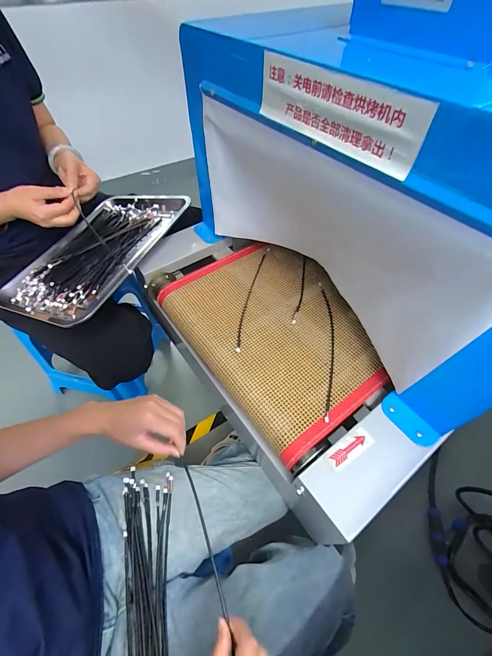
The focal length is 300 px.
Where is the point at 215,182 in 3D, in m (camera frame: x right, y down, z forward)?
(-0.061, -0.298, 0.604)

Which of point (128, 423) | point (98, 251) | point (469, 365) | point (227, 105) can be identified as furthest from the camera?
point (98, 251)

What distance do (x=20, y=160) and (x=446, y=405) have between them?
2.930 feet

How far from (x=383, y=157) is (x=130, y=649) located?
58.6 cm

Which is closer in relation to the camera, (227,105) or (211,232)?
(227,105)

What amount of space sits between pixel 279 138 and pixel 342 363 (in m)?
0.342

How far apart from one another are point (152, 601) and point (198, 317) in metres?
0.406

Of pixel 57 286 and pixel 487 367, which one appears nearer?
pixel 487 367

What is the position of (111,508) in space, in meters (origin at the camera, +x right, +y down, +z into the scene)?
(-0.188, 0.251, 0.411)

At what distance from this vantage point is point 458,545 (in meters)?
0.823

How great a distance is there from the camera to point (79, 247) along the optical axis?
2.201ft

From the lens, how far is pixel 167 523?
1.392 feet

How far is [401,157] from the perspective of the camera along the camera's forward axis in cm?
27.2

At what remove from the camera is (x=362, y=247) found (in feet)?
1.418

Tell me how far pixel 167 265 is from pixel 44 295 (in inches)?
9.47

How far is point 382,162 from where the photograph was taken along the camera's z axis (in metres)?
0.286

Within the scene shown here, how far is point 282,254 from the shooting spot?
648mm

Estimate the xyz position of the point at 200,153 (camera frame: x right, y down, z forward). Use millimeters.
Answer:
(-94, -362, 614)

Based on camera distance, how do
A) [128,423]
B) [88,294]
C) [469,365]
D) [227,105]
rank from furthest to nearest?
[88,294] → [227,105] → [128,423] → [469,365]

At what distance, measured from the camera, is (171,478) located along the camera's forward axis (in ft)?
1.523

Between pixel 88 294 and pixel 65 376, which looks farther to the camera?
pixel 65 376

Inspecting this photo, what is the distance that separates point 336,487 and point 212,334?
1.007 ft

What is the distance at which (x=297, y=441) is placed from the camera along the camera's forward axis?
1.332ft
